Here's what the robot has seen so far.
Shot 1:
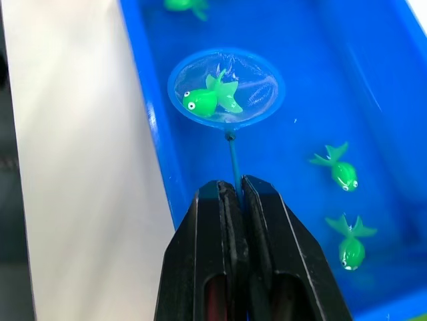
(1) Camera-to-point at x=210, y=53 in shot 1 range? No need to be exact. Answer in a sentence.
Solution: Seen from the camera, the point at x=210, y=53 in shot 1 lies at a depth of 18cm.
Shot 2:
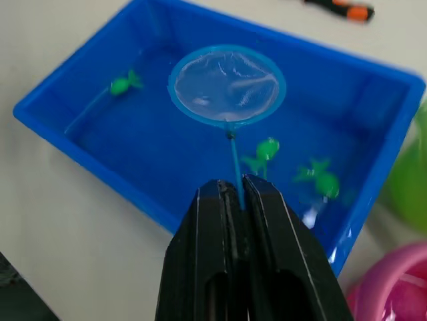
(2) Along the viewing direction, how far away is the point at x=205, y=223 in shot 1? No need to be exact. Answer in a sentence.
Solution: The depth of the point at x=205, y=223 in shot 1 is 7cm.
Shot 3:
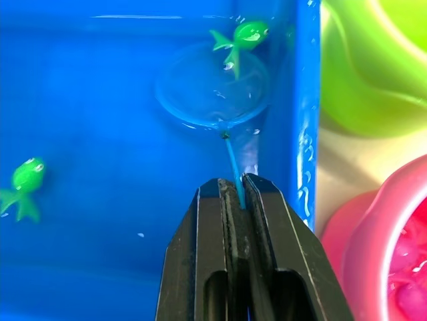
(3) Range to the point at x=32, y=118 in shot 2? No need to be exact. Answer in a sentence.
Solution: The estimated depth of the point at x=32, y=118 in shot 2 from the camera is 24cm.
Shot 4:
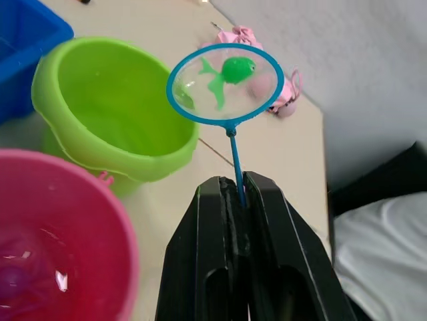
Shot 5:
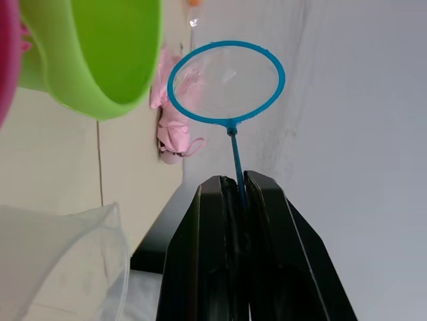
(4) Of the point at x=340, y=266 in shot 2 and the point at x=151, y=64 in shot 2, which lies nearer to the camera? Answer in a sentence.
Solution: Of the point at x=340, y=266 in shot 2 and the point at x=151, y=64 in shot 2, the camera is closer to the point at x=340, y=266 in shot 2.
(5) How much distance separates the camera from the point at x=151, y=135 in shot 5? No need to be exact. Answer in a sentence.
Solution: The point at x=151, y=135 in shot 5 sits 51cm from the camera.
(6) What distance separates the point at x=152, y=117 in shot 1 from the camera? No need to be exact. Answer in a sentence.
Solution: The distance between the lens and the point at x=152, y=117 in shot 1 is 17cm.
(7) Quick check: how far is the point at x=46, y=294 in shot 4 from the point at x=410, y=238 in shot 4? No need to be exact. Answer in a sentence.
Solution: The real-world distance between the point at x=46, y=294 in shot 4 and the point at x=410, y=238 in shot 4 is approximately 73cm.
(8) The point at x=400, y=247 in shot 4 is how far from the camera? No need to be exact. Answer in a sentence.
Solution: The distance from the camera to the point at x=400, y=247 in shot 4 is 61cm.
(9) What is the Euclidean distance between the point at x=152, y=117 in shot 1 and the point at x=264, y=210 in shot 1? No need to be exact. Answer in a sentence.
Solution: Measured in 3D, the distance from the point at x=152, y=117 in shot 1 to the point at x=264, y=210 in shot 1 is 12cm.
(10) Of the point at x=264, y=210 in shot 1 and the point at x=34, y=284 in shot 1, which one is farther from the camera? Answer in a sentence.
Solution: For the point at x=34, y=284 in shot 1 versus the point at x=264, y=210 in shot 1, the deeper object is the point at x=34, y=284 in shot 1.
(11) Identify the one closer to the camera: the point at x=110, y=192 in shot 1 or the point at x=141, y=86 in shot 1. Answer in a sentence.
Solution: Of the point at x=110, y=192 in shot 1 and the point at x=141, y=86 in shot 1, the camera is closer to the point at x=141, y=86 in shot 1.
